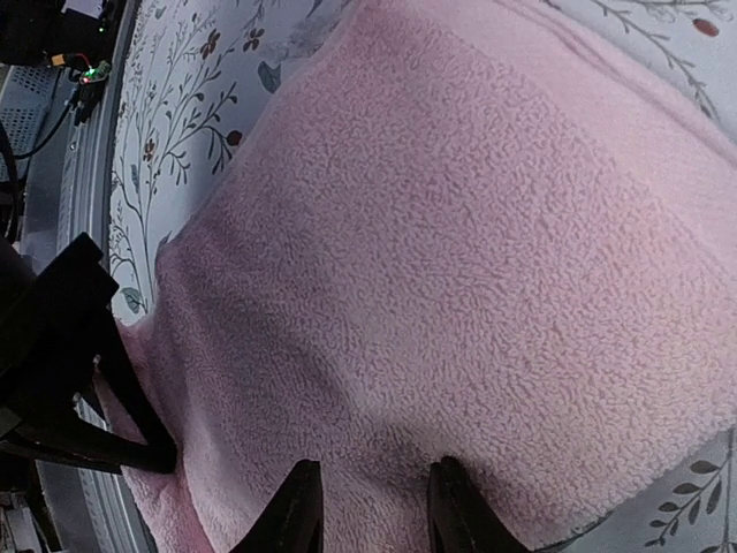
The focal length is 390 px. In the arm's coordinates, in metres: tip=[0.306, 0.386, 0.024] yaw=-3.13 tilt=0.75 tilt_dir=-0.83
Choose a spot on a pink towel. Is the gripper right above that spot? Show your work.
Pink towel: pixel (462, 250)
Spot straight below the gripper: (392, 463)
Error right in the picture ≈ 0.020 m
Error up in the picture ≈ 0.058 m
Picture right, in the arm's axes = (cos(yaw), sin(yaw)) = (cos(-3.13), sin(-3.13)) = (-1.000, -0.012)
Picture up, in the arm's axes = (-sin(yaw), cos(yaw)) = (0.012, -1.000)
Move = error right × picture right + error up × picture up = 0.020 × (-1.000, -0.012) + 0.058 × (0.012, -1.000) = (-0.019, -0.058) m
Goal = tip + move = (0.306, 0.386) + (-0.019, -0.058) = (0.287, 0.328) m
Length of the move = √((-0.019)² + (-0.058)²) = 0.061 m
Lined up (within 0.02 m)? 0.061 ≥ 0.02, so no
